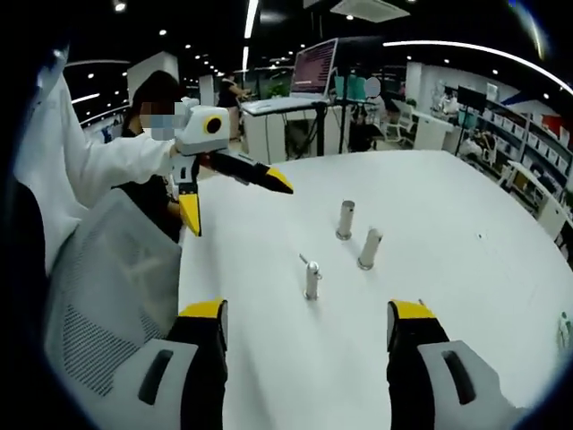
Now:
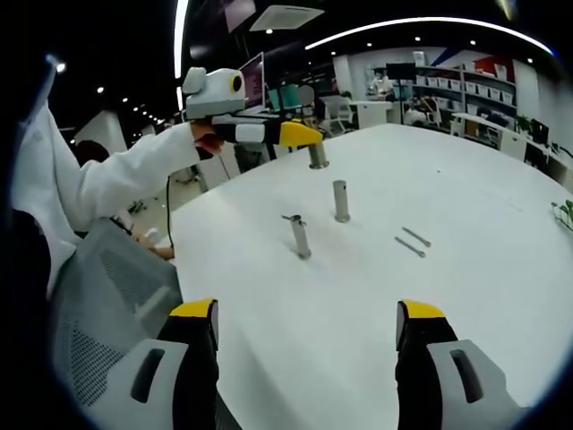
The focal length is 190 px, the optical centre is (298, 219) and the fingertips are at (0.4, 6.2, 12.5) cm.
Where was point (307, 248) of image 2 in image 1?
[315, 294]
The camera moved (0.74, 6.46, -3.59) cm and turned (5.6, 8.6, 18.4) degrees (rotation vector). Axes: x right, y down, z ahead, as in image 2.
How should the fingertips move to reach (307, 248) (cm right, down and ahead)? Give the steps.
Same point in image 1: (315, 294)
Lens distortion: small
Corrected for the turn = (315, 294) rotated by (-5.6, -8.6, -18.4) degrees = (314, 310)
Disparity in y = 310 − 248 = 62 px
Pixels from centre = 310 − 219 = 91 px
Depth = (focal length × move down − pixels from centre × move ahead) / disparity = (190 × 6.46 − 91 × (-3.59)) / 62 = (1227.4 − (-326.69)) / 62 = 1554.09 / 62 = 25.1 cm
Right of the camera ≈ 1.2 cm
Down from the camera ≈ 4.0 cm
Offset = (right, down, depth) − fingertips = (1.2, 4.0, 25.1) − (0.4, 6.2, 12.5) = (0.8, -2.2, 12.6) cm
Between the fingers? no
